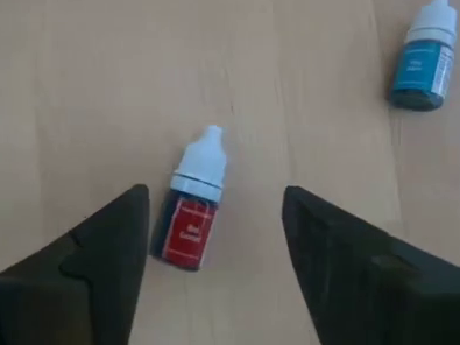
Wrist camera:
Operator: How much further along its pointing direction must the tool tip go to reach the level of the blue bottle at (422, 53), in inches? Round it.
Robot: Approximately 2 in.
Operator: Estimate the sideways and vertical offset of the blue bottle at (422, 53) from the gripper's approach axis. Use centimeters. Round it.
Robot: Right 9 cm; up 4 cm.
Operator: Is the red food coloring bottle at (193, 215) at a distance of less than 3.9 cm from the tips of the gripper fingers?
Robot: Yes.
